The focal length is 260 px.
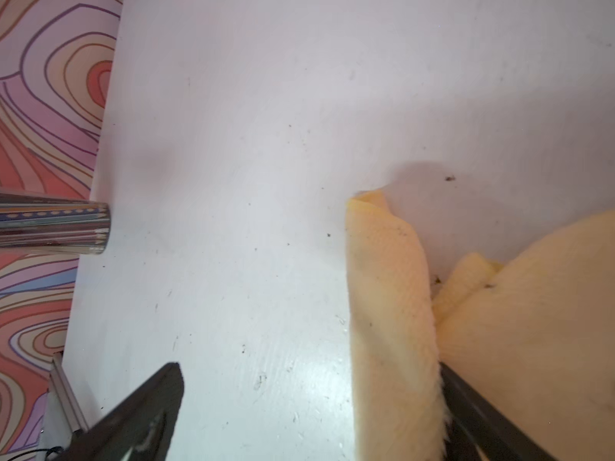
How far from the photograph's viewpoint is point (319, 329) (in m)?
0.184

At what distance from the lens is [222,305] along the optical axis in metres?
0.248

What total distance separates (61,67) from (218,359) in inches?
23.62

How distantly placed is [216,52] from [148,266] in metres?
0.263

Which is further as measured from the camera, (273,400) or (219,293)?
(219,293)

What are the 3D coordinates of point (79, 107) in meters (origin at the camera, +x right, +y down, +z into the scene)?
(-0.453, -0.228, 0.516)

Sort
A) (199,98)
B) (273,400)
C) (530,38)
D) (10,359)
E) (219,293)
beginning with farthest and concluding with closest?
(10,359)
(199,98)
(219,293)
(273,400)
(530,38)

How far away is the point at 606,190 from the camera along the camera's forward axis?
110 millimetres

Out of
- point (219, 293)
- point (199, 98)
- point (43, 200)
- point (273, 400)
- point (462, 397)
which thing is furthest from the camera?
point (43, 200)

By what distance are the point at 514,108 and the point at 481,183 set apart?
0.127 feet

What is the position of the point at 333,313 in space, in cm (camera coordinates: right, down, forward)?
(1.8, 5.4, 18.0)

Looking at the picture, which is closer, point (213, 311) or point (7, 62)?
point (213, 311)

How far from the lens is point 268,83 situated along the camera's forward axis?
24.4cm

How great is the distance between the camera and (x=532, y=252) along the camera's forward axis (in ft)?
0.359

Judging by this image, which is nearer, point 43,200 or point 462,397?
point 462,397

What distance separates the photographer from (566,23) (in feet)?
0.408

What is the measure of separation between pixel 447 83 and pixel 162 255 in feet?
1.102

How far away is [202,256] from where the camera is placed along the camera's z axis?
0.275 meters

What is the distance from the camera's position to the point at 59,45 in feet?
1.570

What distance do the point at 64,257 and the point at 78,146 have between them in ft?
0.697

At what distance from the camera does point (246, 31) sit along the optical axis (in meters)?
0.274

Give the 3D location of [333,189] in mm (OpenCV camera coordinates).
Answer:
(19, -28, 189)

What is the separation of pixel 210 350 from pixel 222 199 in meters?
0.139
